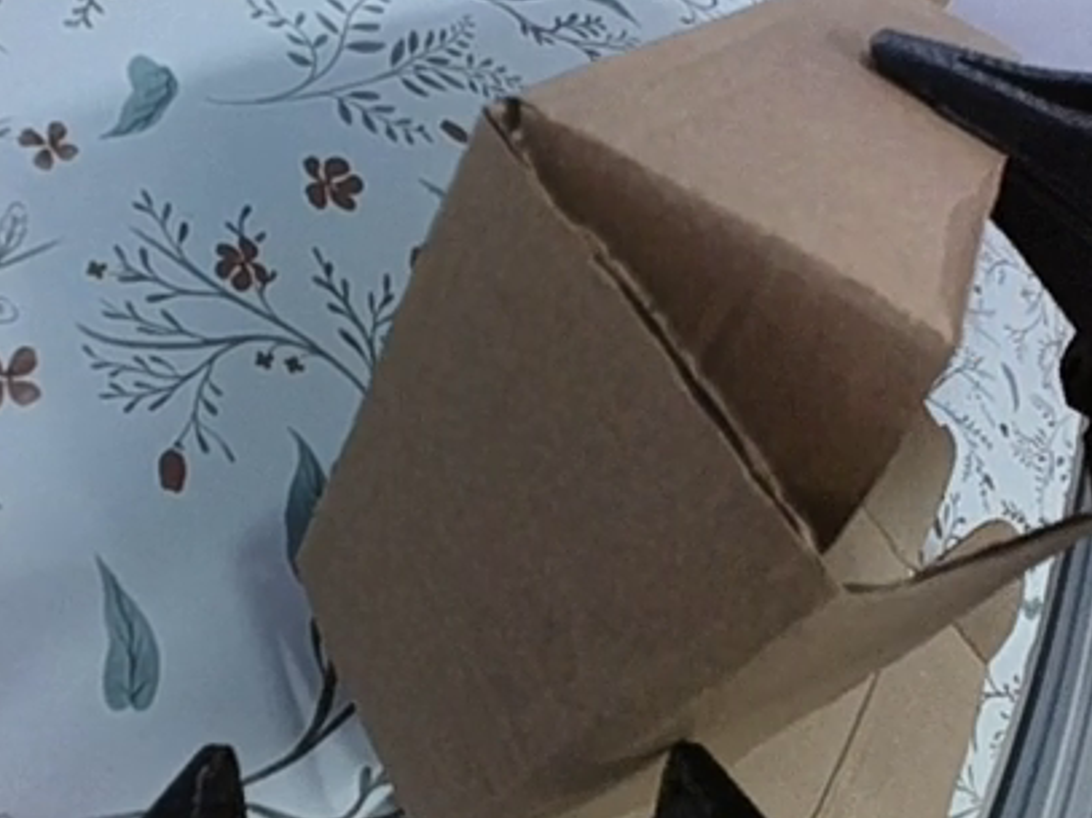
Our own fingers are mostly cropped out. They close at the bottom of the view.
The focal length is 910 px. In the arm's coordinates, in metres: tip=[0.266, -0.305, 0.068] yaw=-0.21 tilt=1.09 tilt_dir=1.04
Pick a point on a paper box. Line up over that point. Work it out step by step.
Paper box: pixel (677, 328)
Going straight down, the gripper lands at: (250, 803)
Offset right in the image ~ -0.002 m
Offset up in the image ~ 0.037 m
Image right, in the arm's axes = (cos(yaw), sin(yaw)) = (cos(-0.21), sin(-0.21)) = (0.978, -0.208)
Image up, in the arm's axes = (-sin(yaw), cos(yaw)) = (0.208, 0.978)
Move = offset right * image right + offset up * image up = -0.002 * (0.978, -0.208) + 0.037 * (0.208, 0.978) = (0.006, 0.037) m
Goal = tip + move = (0.266, -0.305) + (0.006, 0.037) = (0.272, -0.268) m
Distance to move = sqrt(0.006**2 + 0.037**2) = 0.037 m
Already lined up (within 0.02 m)? 0.037 >= 0.02, so no
